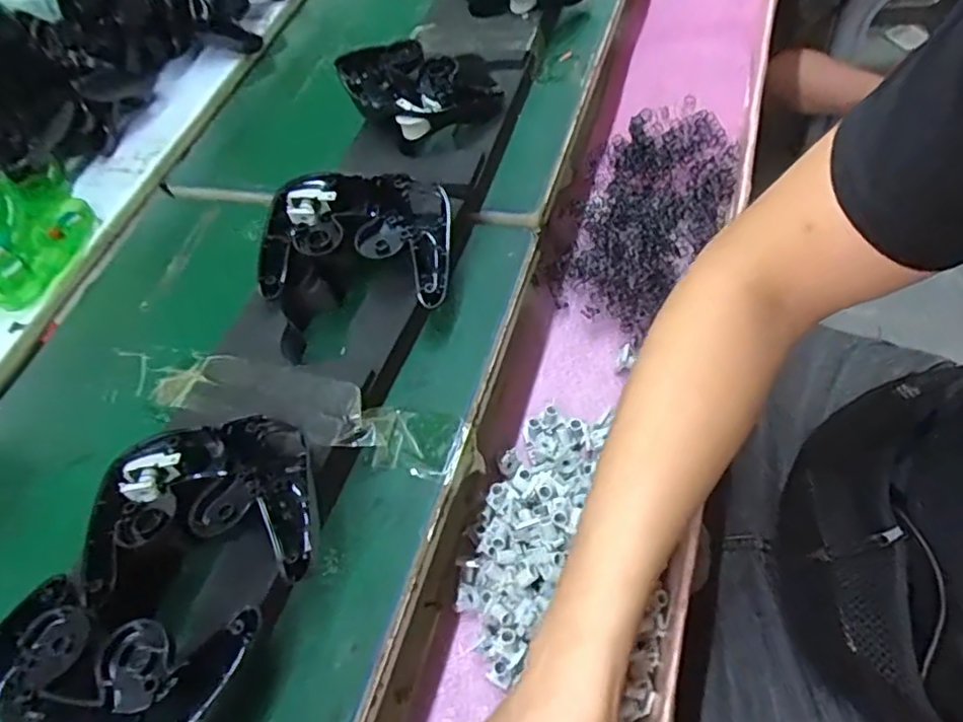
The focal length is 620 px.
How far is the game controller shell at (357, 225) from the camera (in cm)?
45.4
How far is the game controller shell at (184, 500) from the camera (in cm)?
36.1
